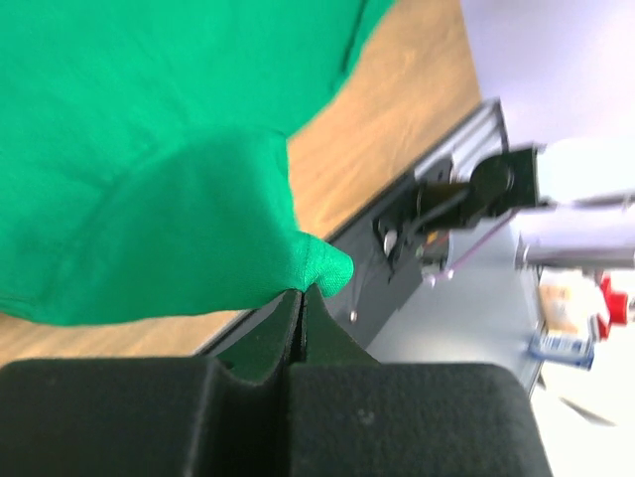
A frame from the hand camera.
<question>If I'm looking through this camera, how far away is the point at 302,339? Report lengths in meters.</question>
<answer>It's about 0.09 m away.</answer>
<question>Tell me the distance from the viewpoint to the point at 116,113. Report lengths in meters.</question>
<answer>The point at 116,113 sits about 0.24 m away.</answer>
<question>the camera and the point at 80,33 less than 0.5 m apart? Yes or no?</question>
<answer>yes</answer>
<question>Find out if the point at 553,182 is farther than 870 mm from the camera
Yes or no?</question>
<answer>no</answer>
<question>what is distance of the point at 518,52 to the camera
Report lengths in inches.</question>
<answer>Around 23 in.</answer>
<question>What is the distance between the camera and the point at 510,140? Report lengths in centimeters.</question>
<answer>That's 69 cm.</answer>
